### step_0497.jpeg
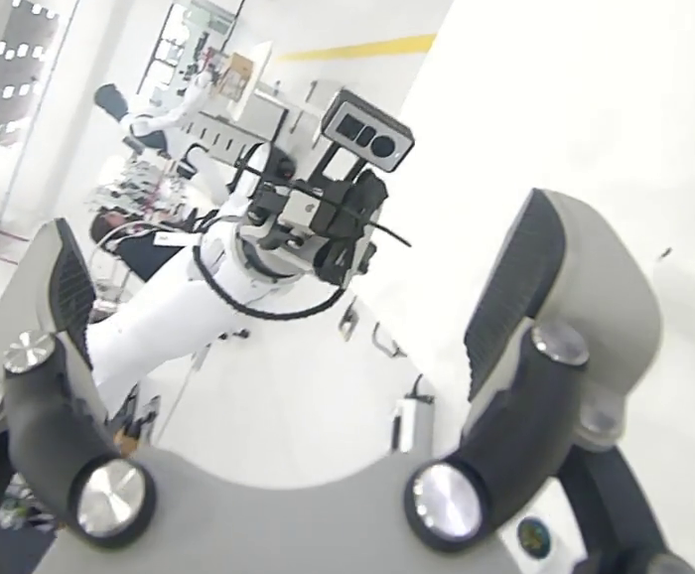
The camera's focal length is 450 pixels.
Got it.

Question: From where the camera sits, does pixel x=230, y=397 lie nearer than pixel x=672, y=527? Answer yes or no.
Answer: no

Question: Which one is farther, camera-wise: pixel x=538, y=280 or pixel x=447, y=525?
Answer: pixel x=538, y=280

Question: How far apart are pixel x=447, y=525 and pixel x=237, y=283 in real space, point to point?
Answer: 12.7 inches

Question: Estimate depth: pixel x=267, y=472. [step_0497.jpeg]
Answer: 90.6 inches

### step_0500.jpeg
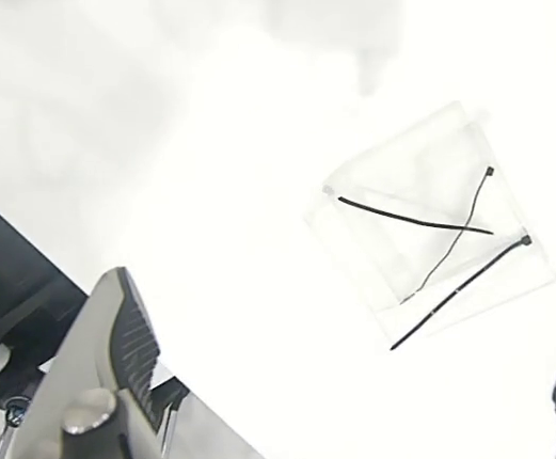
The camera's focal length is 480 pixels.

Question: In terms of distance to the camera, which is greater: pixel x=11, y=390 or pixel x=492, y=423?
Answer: pixel x=11, y=390

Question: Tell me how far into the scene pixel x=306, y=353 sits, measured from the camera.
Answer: 12.4 inches

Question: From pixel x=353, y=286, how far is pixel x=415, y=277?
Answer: 1.5 inches

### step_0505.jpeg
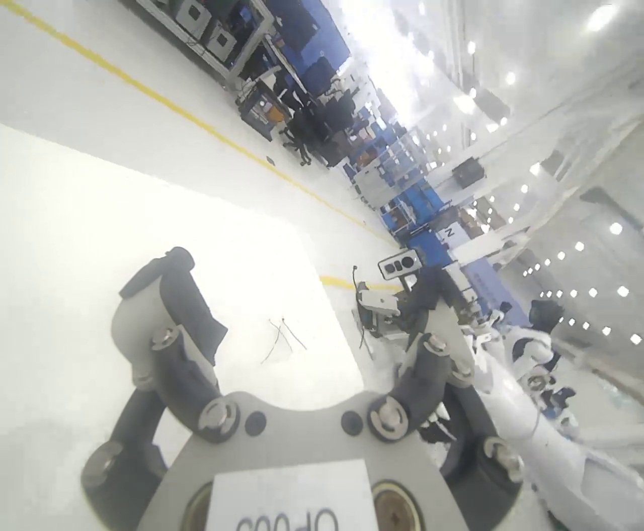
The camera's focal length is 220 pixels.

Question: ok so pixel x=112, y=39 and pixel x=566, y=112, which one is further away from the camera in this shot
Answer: pixel x=566, y=112

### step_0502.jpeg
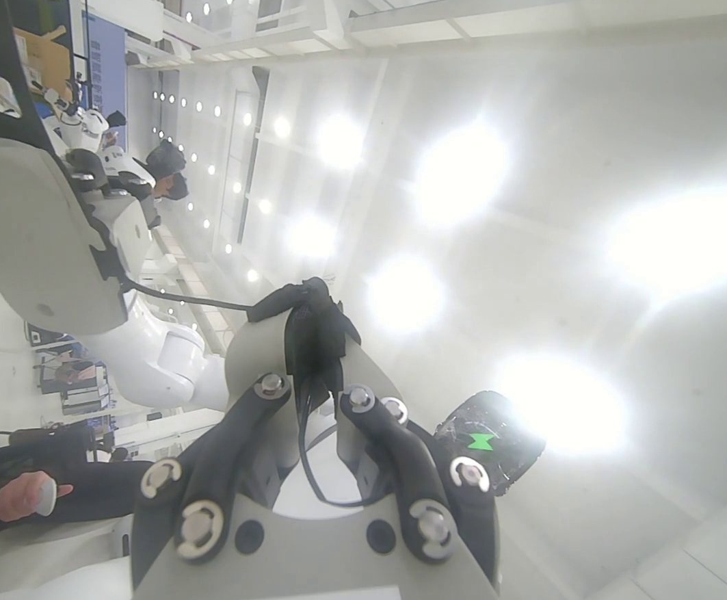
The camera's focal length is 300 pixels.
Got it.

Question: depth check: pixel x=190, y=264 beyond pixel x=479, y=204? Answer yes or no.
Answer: yes

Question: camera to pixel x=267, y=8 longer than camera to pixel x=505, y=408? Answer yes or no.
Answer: yes

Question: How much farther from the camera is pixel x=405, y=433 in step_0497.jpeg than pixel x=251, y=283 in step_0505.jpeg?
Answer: 37.4 inches

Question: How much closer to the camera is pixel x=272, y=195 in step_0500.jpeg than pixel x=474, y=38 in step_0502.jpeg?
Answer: 163.5 inches

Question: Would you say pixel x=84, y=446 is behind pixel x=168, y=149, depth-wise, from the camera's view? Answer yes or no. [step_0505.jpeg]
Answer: no

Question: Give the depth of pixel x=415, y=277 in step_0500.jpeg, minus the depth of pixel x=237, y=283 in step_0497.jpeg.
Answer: -3.9 inches

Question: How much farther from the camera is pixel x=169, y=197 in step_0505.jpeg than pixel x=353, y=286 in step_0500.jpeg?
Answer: 7.3 inches

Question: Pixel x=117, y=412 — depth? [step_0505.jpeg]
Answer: 10.2 inches

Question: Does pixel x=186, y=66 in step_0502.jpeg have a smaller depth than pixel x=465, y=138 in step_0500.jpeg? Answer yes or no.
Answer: no

